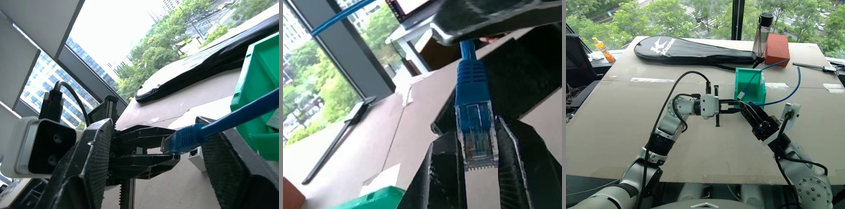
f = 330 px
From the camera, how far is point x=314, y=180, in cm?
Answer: 55.9
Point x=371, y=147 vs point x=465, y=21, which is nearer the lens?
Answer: point x=465, y=21
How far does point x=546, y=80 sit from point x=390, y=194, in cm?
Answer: 15.2
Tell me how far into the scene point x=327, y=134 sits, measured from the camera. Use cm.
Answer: 71.0
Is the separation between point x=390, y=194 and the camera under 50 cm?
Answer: Yes.
